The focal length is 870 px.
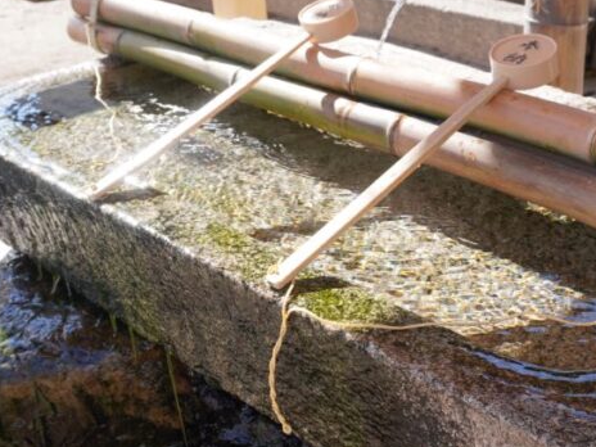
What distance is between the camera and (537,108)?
6.97ft

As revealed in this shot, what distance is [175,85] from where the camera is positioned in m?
3.25

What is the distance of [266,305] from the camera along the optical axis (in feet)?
6.31

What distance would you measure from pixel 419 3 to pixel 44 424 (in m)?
3.90

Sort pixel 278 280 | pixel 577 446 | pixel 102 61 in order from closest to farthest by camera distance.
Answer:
pixel 577 446
pixel 278 280
pixel 102 61

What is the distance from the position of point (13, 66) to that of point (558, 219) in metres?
5.92

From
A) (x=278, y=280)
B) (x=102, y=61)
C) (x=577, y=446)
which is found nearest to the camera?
(x=577, y=446)

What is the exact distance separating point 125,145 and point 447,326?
1.36 m

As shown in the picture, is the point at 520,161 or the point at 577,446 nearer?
the point at 577,446

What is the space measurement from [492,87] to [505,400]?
89 cm

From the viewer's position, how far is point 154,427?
2.84 m

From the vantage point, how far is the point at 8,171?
2769 millimetres

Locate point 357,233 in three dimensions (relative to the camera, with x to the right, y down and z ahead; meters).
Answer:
(0.15, 0.02, 2.14)

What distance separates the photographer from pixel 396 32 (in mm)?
6016

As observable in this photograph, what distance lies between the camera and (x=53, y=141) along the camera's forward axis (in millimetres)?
2815

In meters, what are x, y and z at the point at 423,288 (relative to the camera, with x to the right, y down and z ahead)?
(0.28, 0.14, 1.90)

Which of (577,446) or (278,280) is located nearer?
(577,446)

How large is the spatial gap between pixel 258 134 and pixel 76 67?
1.06 metres

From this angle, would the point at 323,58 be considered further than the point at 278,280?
Yes

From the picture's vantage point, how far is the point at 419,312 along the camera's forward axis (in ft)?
5.96

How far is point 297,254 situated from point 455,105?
0.69 m

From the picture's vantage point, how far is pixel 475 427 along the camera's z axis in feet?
5.15

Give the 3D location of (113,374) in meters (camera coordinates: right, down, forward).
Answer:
(-0.57, 0.47, 2.76)
